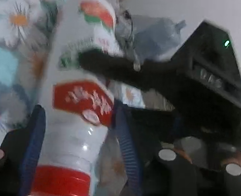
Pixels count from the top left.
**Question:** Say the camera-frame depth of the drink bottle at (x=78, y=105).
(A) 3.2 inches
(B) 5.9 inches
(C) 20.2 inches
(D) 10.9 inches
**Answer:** B

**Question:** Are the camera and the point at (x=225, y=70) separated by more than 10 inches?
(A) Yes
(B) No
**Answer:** B

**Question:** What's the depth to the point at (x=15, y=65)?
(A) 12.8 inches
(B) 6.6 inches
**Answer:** B

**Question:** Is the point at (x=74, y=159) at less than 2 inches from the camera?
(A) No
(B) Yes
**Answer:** A

